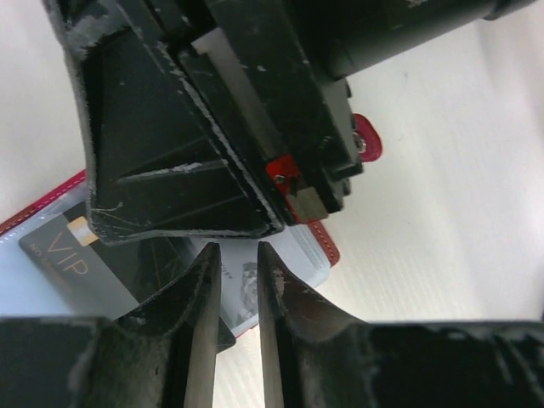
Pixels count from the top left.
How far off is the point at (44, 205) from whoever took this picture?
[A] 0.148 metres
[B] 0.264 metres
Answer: A
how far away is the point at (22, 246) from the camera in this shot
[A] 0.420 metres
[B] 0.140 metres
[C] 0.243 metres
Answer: B
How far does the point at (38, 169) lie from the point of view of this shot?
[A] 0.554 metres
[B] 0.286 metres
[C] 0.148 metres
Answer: C
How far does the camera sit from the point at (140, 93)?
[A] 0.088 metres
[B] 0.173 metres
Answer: A
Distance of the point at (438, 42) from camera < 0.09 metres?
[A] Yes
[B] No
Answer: B
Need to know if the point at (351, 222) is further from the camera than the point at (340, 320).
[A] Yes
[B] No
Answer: A
